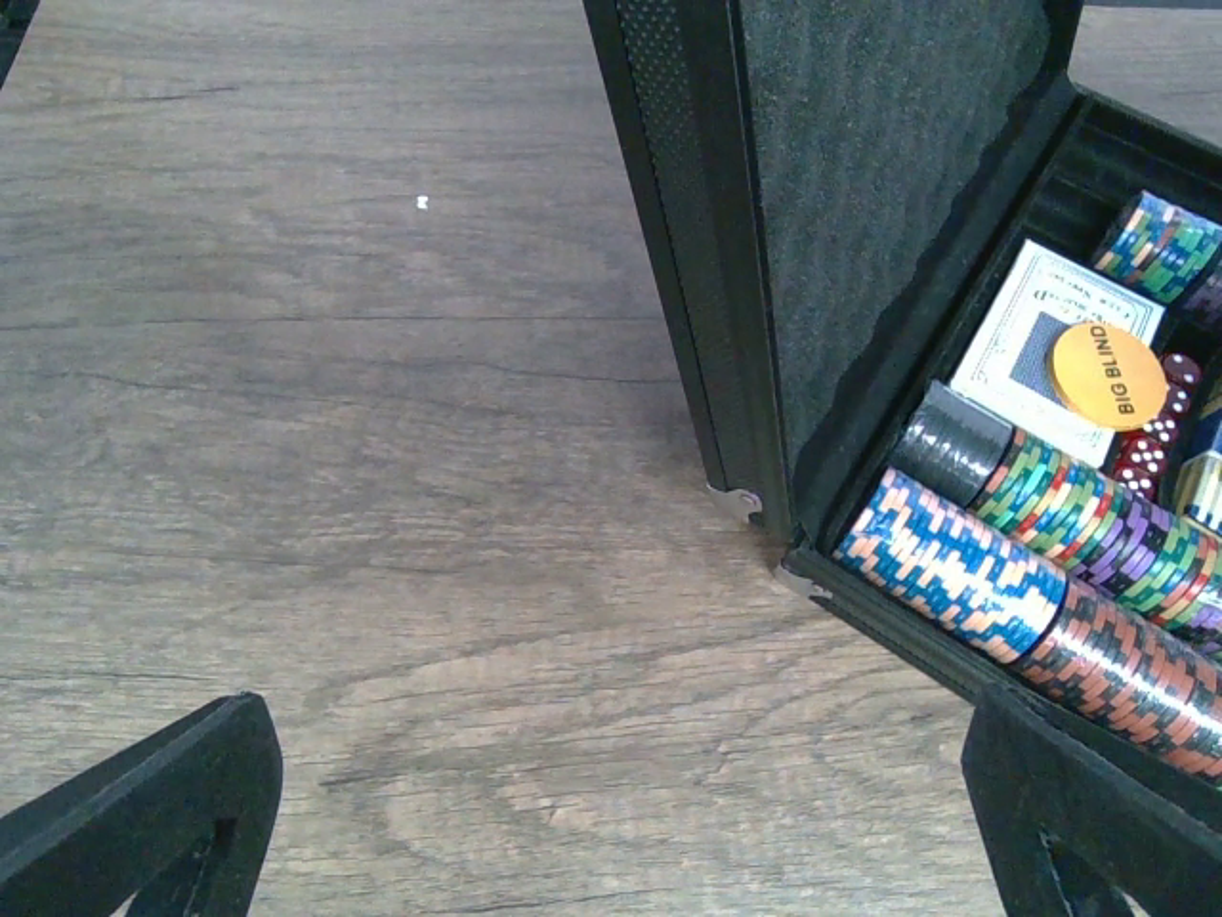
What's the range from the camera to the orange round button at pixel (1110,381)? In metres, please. Roughly 0.295 metres
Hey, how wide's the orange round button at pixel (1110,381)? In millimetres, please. Roughly 47 millimetres
